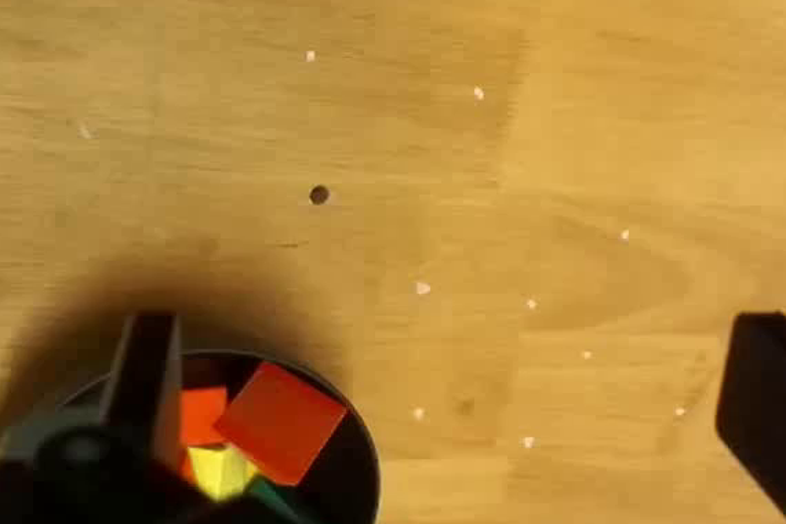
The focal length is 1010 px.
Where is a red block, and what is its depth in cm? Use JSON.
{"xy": [279, 424], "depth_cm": 44.0}
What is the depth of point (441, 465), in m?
0.544
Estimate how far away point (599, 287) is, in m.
0.524
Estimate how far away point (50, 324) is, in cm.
45.3
